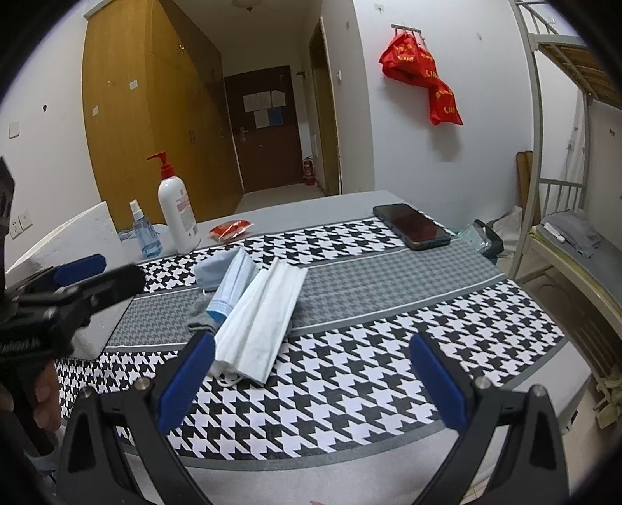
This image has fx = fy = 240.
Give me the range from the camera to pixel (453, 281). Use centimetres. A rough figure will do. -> about 25 cm
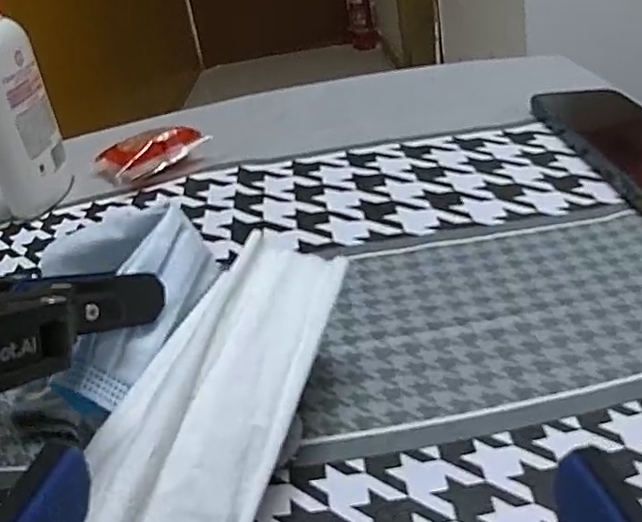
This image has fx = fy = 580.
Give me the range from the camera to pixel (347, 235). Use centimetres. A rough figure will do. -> about 29 cm
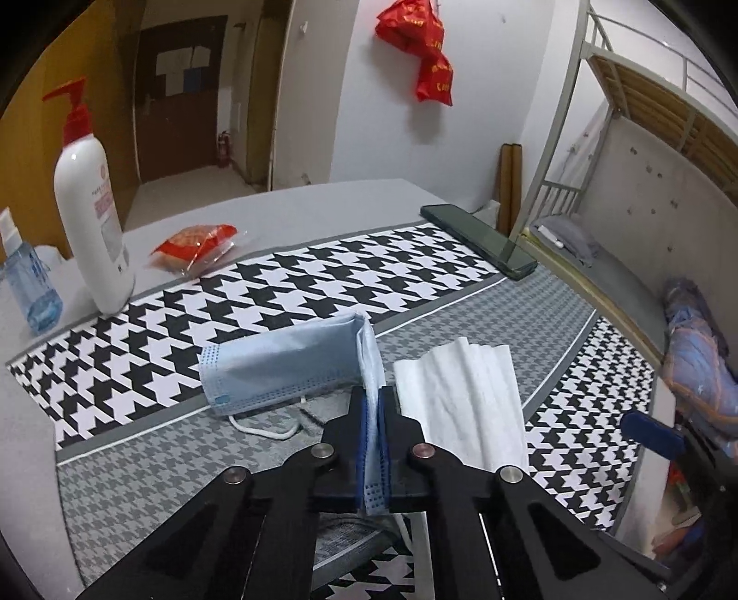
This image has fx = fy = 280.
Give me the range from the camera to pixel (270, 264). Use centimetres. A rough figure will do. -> about 24 cm
